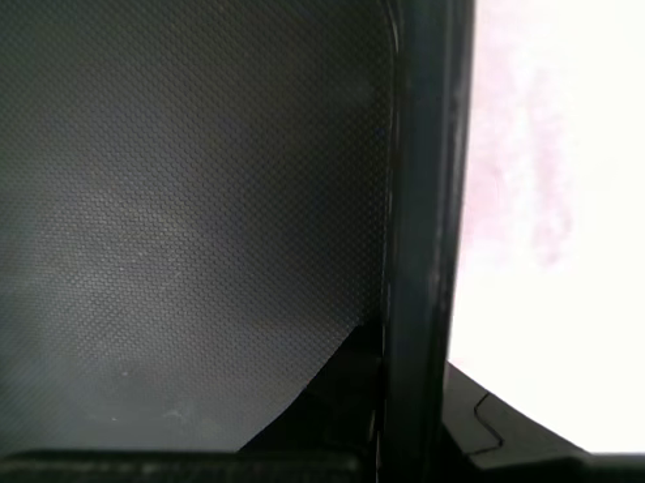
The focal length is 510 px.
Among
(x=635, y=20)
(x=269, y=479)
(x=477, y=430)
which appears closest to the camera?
(x=269, y=479)

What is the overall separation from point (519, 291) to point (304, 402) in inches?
8.49

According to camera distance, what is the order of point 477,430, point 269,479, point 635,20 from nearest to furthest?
point 269,479
point 477,430
point 635,20

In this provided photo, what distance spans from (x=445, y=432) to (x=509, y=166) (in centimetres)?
21.0

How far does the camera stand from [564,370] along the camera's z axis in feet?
0.834

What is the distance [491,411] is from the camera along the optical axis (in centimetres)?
6.7

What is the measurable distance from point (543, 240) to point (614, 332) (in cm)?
5.8

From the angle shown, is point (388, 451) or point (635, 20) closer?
point (388, 451)

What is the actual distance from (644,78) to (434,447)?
0.819 feet

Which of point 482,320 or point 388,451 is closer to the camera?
point 388,451

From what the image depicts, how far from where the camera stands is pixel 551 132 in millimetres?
250

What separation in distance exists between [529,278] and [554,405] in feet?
0.221

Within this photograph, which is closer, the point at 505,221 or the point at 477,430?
the point at 477,430

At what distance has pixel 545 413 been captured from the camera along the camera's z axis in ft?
0.845

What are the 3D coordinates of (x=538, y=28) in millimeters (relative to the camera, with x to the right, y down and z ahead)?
(107, -105, 248)

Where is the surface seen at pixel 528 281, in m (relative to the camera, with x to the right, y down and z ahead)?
(0.106, 0.021, 0.257)

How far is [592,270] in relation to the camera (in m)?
0.249

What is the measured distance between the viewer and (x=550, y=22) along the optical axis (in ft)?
0.812

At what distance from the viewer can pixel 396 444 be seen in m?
0.076

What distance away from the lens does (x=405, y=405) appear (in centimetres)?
7.4

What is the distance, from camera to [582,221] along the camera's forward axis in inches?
9.81

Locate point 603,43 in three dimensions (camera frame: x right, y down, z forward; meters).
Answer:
(0.138, -0.097, 0.244)

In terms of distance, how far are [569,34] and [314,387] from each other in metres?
0.245
